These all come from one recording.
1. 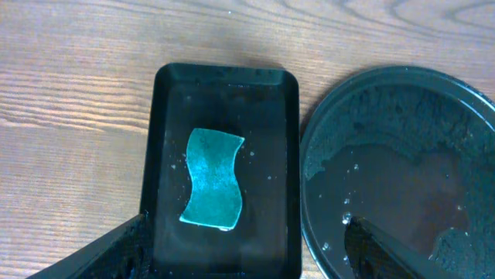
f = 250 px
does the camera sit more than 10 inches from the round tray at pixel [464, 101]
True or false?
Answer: True.
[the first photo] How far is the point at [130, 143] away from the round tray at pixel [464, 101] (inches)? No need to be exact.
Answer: 20
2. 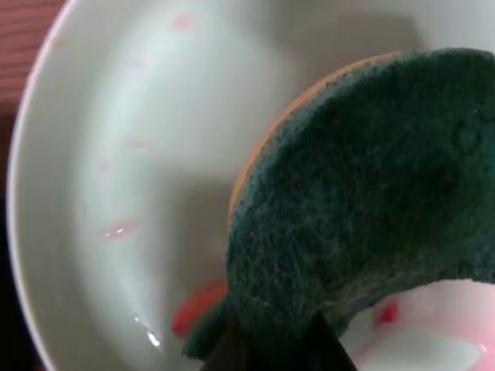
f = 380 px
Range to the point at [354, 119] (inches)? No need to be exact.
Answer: 3
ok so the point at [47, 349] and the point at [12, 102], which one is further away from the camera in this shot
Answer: point at [12, 102]
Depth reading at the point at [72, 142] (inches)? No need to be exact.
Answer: 6
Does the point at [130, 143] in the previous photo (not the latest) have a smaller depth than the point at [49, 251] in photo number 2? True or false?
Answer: False.
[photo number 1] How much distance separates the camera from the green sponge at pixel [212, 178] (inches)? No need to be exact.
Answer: 12
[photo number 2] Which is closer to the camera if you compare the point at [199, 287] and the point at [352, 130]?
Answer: point at [352, 130]
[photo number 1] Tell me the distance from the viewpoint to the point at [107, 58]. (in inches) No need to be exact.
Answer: 14
